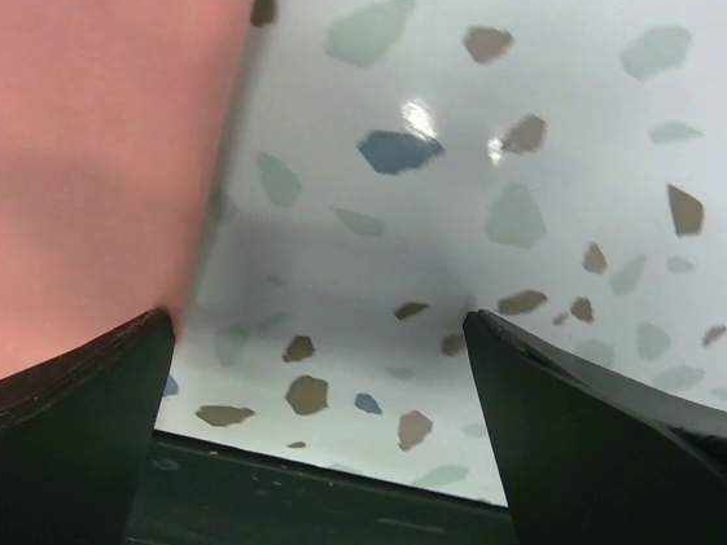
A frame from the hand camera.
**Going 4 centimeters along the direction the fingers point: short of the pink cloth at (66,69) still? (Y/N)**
N

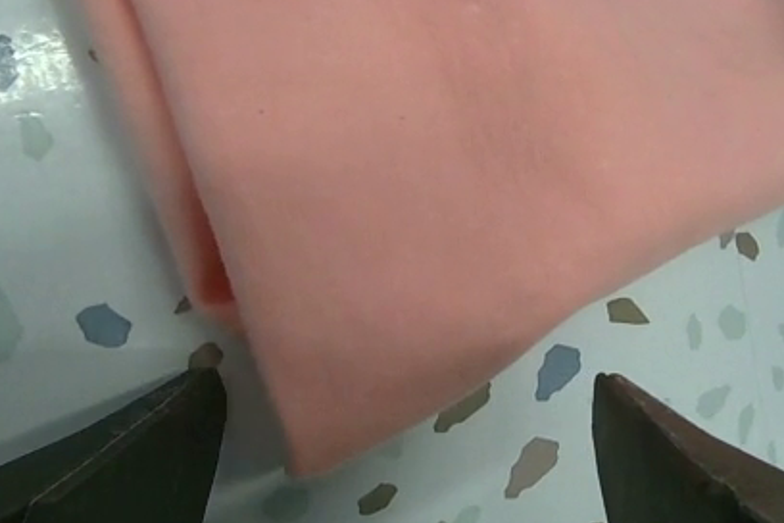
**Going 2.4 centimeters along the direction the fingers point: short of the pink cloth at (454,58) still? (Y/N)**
Y

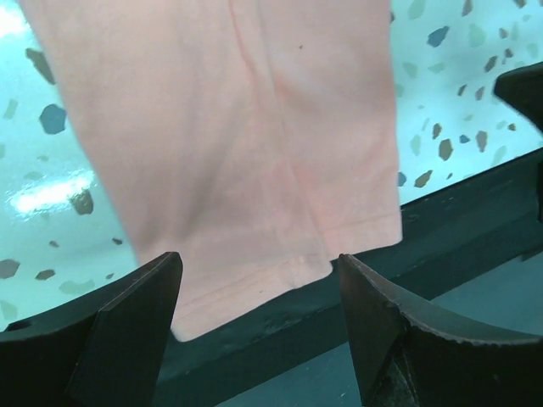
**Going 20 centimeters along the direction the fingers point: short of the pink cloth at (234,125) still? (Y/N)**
N

